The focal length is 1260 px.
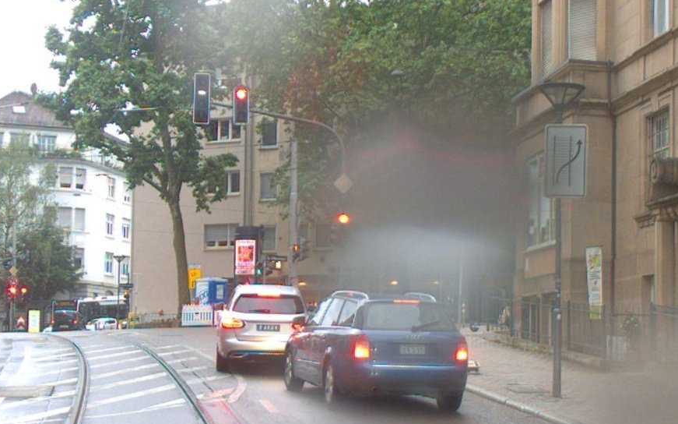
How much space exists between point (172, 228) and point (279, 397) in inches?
2326

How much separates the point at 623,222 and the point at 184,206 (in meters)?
50.2

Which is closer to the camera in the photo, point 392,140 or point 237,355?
point 237,355

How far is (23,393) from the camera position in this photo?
16.8m

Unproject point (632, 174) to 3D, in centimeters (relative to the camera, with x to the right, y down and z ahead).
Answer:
(628, -75, 2719)

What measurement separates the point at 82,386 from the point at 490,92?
3557 cm

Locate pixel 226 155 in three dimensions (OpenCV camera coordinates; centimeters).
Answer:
(-583, -279, 6549)

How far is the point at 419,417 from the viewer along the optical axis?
15296mm

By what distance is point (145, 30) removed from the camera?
60788 millimetres

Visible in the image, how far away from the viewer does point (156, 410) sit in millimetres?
14980

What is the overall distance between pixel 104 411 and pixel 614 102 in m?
16.3

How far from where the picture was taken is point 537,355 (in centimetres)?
2635

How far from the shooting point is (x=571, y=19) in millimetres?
29248

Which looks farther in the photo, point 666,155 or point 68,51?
point 68,51

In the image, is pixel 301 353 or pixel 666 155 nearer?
pixel 301 353

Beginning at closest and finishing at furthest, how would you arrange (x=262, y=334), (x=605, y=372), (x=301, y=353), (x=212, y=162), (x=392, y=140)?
1. (x=301, y=353)
2. (x=262, y=334)
3. (x=605, y=372)
4. (x=392, y=140)
5. (x=212, y=162)

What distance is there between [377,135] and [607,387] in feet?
123

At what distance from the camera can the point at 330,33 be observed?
54.6m

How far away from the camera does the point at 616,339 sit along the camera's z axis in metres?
27.1

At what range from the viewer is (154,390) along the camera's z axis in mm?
17710

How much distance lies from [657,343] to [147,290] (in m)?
54.9

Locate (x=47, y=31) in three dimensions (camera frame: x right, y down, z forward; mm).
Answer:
(-15158, -8900, 65792)

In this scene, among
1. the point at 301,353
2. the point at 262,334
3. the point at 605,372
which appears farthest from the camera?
the point at 605,372
